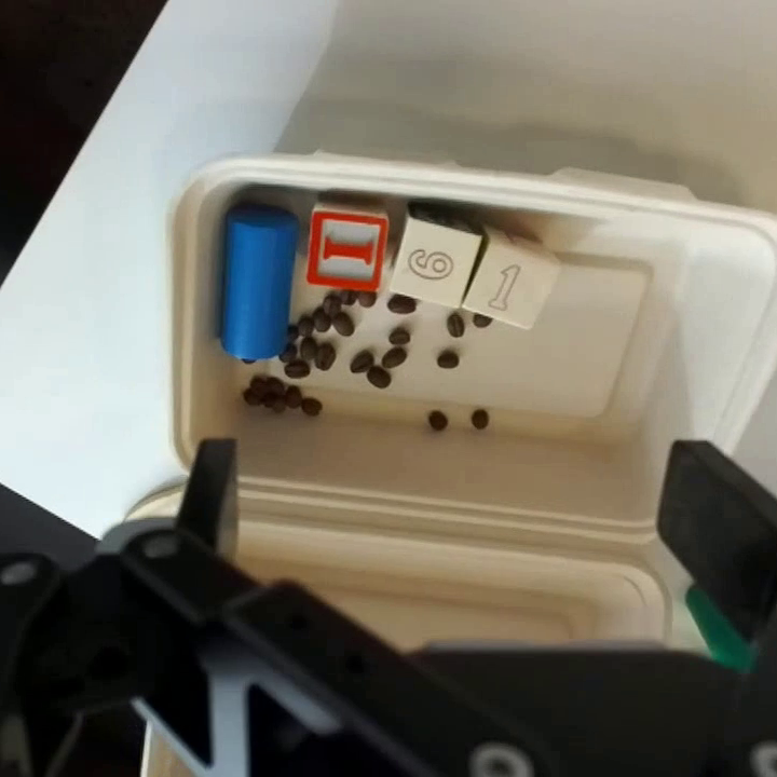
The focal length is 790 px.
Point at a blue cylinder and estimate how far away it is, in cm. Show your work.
Pixel: (257, 282)
Edge pixels: (246, 362), (264, 205)
Size in the image = sqrt((264 - 246)^2 + (362 - 205)^2) = 158 px
True size: about 6.6 cm
Distance = focal length * true size / size in the image = 790 * 6.6 / 158 = 33.0 cm
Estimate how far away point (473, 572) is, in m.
0.377
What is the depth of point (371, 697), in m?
0.078
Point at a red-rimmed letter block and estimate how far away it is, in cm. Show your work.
Pixel: (346, 247)
Edge pixels: (342, 288), (351, 211)
Size in the image = sqrt((351 - 342)^2 + (288 - 211)^2) = 78 px
True size: about 3.0 cm
Distance = focal length * true size / size in the image = 790 * 3.0 / 78 = 30.4 cm
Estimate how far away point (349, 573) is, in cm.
40.1
